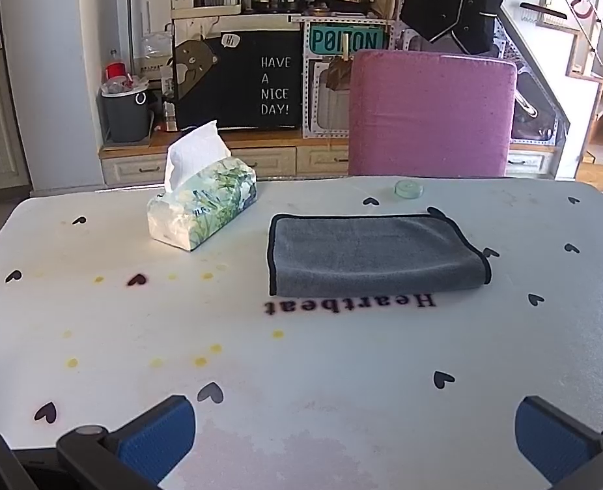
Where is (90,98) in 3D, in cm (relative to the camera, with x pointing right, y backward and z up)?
(-102.1, -211.2, 71.1)

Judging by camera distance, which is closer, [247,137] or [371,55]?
[371,55]

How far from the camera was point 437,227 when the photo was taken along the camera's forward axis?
74.7cm

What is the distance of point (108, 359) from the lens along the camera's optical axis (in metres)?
0.532

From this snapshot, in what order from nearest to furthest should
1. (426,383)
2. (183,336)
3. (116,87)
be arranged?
(426,383)
(183,336)
(116,87)

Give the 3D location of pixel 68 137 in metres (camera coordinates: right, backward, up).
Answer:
(-1.175, -2.197, 0.549)

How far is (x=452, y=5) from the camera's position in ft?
6.199

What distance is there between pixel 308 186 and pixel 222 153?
17.4cm

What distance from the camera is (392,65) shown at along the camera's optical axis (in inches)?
75.07

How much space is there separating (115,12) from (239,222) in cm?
212.8

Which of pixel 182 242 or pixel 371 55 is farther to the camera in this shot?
pixel 371 55

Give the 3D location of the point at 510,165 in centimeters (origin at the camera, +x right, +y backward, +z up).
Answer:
(113.9, -248.5, 45.5)

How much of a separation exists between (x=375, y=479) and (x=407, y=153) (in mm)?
1833

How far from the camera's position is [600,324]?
1.874 feet

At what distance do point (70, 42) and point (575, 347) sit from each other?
7.421ft

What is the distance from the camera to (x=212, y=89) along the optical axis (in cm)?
223.1

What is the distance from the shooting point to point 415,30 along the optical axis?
1.985 meters

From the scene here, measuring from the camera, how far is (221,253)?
2.320ft

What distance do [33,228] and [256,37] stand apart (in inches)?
64.01

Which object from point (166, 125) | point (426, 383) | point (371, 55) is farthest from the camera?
point (166, 125)

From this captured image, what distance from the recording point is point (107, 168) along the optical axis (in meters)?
2.315

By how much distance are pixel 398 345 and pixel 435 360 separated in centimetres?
4.7
